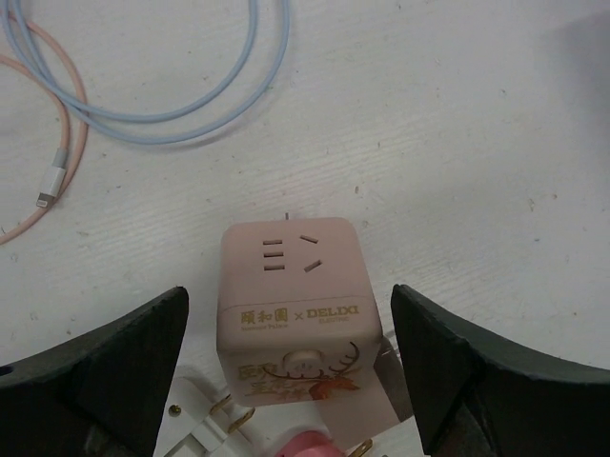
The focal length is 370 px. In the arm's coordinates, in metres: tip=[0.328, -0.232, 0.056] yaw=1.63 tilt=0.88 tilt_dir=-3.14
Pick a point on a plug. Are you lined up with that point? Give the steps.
Plug: pixel (299, 335)
Spot straight below the gripper: (290, 292)
Error right in the picture: about 0.001 m
Error up in the picture: about -0.009 m
Picture right, in the arm's axes = (cos(yaw), sin(yaw)) = (cos(1.63), sin(1.63)) = (-0.059, 0.998)
Picture up, in the arm's axes = (-sin(yaw), cos(yaw)) = (-0.998, -0.059)
Move = error right * picture right + error up * picture up = 0.001 * (-0.059, 0.998) + (-0.009) * (-0.998, -0.059) = (0.009, 0.002) m
New position = tip + move = (0.328, -0.232) + (0.009, 0.002) = (0.337, -0.230) m
Length of the move = sqrt(0.009^2 + 0.002^2) = 0.009 m
Lined up (within 0.02 m)? 0.009 < 0.02, so yes
